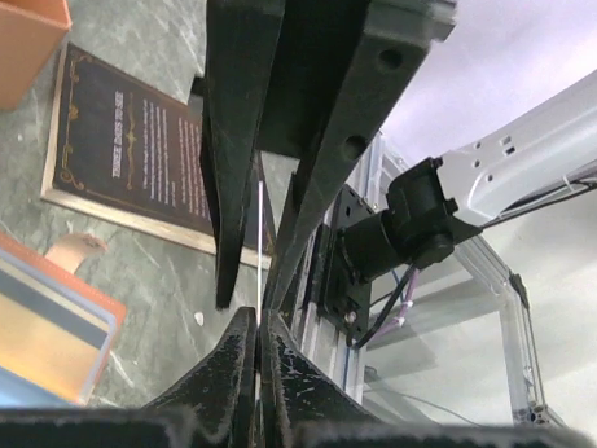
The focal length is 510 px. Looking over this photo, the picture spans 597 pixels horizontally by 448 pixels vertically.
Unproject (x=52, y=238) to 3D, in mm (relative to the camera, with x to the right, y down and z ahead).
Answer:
(-162, 10, 324)

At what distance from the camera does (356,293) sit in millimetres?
547

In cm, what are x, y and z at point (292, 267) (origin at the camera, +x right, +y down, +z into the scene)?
(-0.3, 1.7, 20.0)

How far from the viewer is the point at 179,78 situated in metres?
0.50

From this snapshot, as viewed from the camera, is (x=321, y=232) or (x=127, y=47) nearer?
(x=127, y=47)

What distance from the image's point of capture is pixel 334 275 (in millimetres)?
530

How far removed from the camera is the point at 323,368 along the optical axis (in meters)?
0.47

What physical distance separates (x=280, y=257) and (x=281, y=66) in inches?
2.89

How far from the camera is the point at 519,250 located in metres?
1.14

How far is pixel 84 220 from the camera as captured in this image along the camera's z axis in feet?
1.14

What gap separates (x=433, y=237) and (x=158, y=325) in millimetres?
267

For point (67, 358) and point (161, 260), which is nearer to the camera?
point (67, 358)

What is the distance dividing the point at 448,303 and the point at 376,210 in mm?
458

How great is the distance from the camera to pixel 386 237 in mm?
523

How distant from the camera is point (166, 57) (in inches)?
19.49

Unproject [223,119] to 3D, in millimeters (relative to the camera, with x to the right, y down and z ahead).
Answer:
(-25, -35, 172)

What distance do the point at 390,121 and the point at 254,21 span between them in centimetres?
67.2

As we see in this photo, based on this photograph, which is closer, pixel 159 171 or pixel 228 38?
pixel 228 38

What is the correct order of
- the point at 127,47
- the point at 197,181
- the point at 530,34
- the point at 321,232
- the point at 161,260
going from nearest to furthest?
the point at 161,260 → the point at 197,181 → the point at 127,47 → the point at 321,232 → the point at 530,34

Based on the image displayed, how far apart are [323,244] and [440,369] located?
84.6cm

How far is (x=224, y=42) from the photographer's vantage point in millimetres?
154

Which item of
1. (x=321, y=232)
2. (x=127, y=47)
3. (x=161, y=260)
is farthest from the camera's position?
(x=321, y=232)

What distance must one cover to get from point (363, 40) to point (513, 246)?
1082 millimetres
